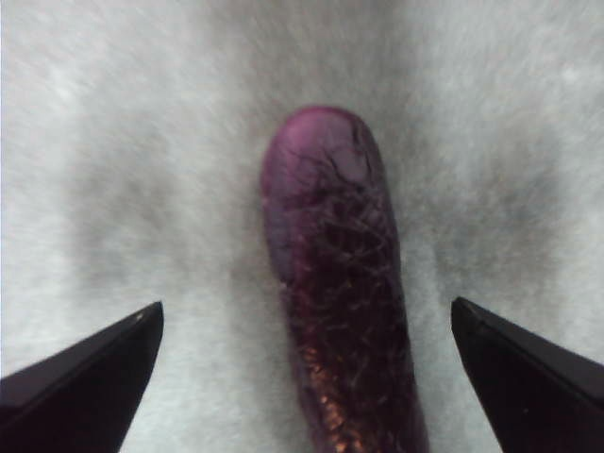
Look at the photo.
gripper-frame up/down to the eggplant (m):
up by 0.012
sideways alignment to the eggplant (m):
right by 0.009
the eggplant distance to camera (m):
0.126
